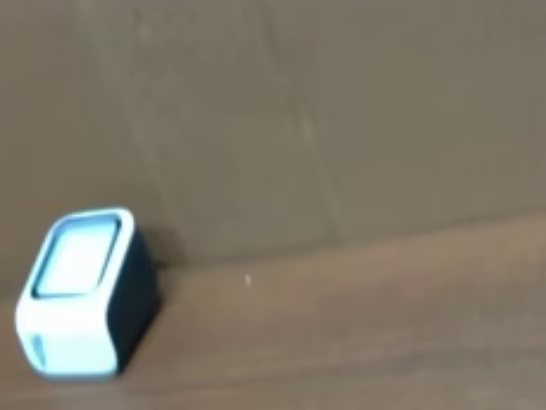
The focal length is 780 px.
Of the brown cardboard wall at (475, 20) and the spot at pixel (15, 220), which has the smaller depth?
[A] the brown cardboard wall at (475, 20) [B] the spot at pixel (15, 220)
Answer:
A
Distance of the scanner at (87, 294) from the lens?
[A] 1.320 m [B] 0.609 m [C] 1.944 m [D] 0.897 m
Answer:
B
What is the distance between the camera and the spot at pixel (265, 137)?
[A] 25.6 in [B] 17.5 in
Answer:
A
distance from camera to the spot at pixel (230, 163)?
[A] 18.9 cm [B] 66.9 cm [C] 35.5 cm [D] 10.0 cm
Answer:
B
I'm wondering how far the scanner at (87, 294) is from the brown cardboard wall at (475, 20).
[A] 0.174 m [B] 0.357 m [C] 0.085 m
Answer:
B
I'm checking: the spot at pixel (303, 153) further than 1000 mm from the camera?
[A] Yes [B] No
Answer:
B
